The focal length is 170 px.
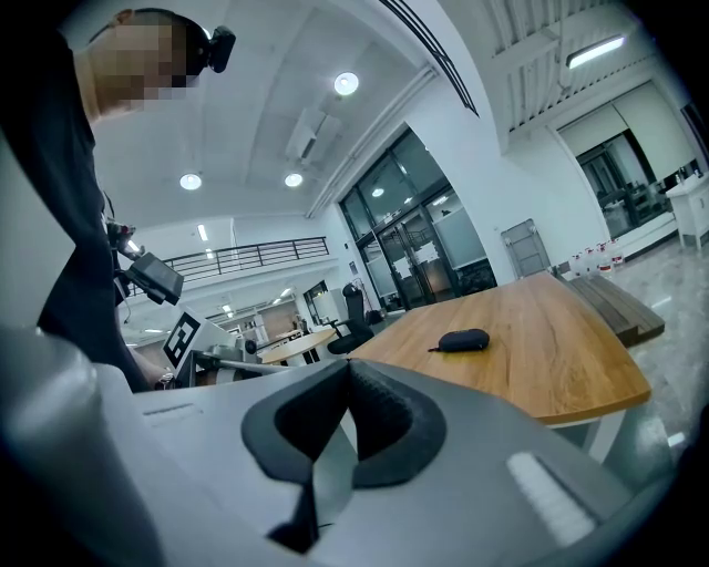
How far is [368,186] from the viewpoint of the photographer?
16.231 ft

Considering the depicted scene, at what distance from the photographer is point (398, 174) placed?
4.096 m

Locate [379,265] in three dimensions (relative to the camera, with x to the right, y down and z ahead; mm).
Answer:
(925, -375, 5274)

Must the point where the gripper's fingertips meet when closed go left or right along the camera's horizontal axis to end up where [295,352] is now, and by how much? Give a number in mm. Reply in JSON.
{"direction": "left", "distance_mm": 511}

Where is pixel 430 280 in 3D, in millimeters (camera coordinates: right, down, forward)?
(2070, 98, 4084)

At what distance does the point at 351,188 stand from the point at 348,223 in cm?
120.2

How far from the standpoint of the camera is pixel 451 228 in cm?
341.1

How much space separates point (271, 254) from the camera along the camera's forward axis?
5017mm

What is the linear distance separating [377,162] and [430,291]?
4.086 meters

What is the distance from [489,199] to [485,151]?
3.092 feet

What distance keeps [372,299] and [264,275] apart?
3.424 metres

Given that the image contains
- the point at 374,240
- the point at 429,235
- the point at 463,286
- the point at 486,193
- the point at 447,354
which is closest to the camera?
the point at 447,354

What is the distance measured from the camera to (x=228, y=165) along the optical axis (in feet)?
11.579

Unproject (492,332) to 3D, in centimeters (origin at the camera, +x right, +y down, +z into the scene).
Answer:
(46.1, 18.2, 43.2)

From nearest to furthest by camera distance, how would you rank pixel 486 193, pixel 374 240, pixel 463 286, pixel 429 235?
pixel 486 193
pixel 463 286
pixel 429 235
pixel 374 240

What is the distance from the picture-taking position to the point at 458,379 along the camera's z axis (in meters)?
0.326

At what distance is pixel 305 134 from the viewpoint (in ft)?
10.808

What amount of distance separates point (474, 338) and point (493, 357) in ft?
0.256

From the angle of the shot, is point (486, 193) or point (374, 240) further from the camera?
point (374, 240)

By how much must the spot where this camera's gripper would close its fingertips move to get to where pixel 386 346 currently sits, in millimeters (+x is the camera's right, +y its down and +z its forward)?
(185, 293, 684)

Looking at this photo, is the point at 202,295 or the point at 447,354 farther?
the point at 202,295

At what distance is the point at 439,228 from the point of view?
3647 millimetres

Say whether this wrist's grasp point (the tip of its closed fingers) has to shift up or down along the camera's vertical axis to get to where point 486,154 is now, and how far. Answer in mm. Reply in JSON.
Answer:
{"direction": "up", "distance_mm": 2307}

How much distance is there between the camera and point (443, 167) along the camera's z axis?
9.436 ft

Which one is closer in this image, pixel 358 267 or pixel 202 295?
pixel 202 295

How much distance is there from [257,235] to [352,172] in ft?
12.057

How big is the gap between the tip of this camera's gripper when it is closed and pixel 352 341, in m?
2.001
